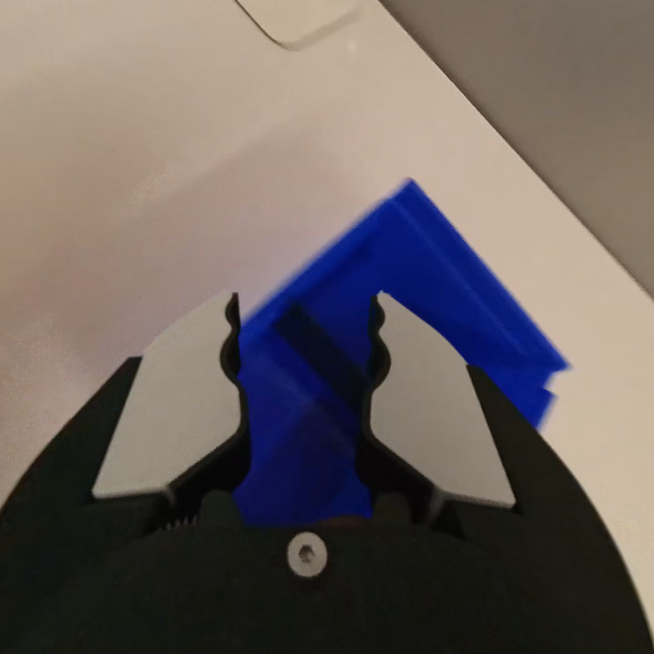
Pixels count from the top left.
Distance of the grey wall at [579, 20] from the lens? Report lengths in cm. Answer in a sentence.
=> Along the camera's viewing axis, the grey wall at [579, 20] is 38 centimetres out.
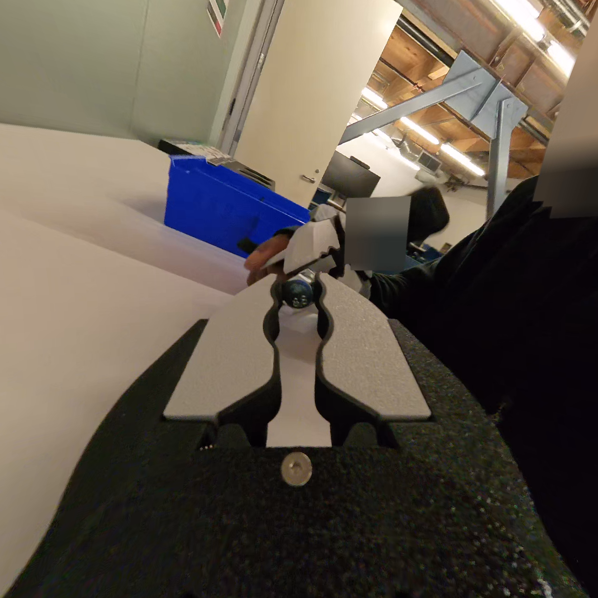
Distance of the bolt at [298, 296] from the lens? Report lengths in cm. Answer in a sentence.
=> Along the camera's viewing axis, the bolt at [298, 296] is 12 centimetres out.
